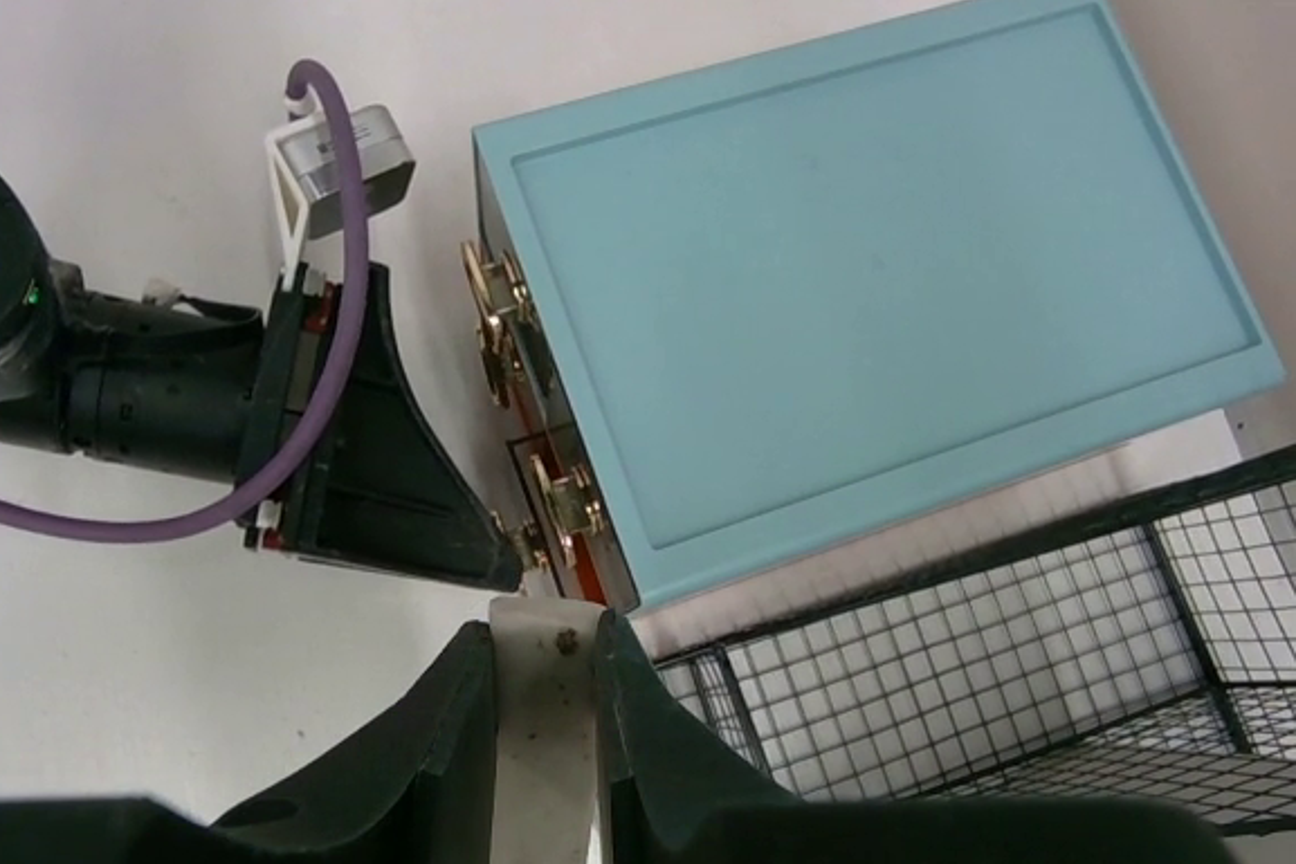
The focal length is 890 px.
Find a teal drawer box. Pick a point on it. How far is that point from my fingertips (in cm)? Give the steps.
Where the fingertips would meet: at (550, 639), depth ≈ 14.9 cm
Teal drawer box: at (863, 277), depth ≈ 28.4 cm
Ahead = object depth - fingertip depth = 28.4 - 14.9 = 13.5 cm
Right of the fingertips ≈ 9.6 cm
Down from the fingertips ≈ -9.9 cm
Straight-line distance = √(ahead² + right² + down²) = √(13.5² + 9.6² + (-9.9)²) = 19.3 cm
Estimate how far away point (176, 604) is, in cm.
38.9
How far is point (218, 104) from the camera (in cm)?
43.2
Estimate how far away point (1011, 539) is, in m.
0.42
